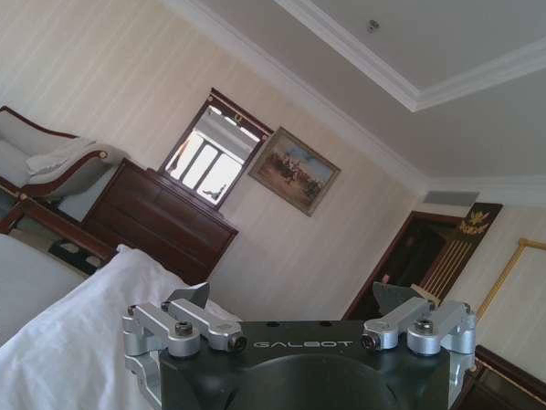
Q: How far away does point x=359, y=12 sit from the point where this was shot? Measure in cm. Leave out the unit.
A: 236.9
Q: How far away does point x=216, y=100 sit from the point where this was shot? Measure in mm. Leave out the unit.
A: 3419
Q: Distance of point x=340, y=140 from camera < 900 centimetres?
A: Yes
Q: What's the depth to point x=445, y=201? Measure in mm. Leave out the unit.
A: 3500
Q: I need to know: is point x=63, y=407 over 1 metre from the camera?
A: No
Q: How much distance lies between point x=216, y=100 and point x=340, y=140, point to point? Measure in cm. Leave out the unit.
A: 131.3
